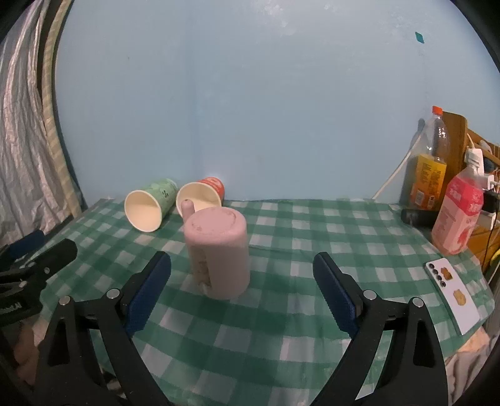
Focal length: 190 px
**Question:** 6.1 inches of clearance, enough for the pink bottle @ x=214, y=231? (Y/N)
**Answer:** Y

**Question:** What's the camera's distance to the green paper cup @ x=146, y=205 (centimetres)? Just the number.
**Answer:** 38.6

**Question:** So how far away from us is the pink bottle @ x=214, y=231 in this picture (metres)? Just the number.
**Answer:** 0.182

